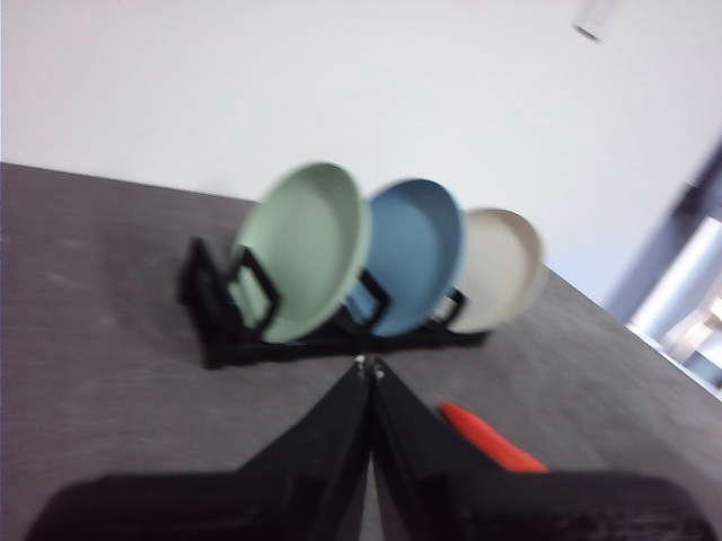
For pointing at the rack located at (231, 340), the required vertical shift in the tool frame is down.
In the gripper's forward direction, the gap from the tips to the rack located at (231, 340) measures 12.7 inches.
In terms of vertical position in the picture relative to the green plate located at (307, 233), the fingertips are further down.
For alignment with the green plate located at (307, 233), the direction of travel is left.
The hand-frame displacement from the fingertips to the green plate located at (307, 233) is 2.6 inches left, 3.3 inches down and 16.4 inches forward.
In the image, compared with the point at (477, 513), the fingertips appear higher.
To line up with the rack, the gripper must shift left.
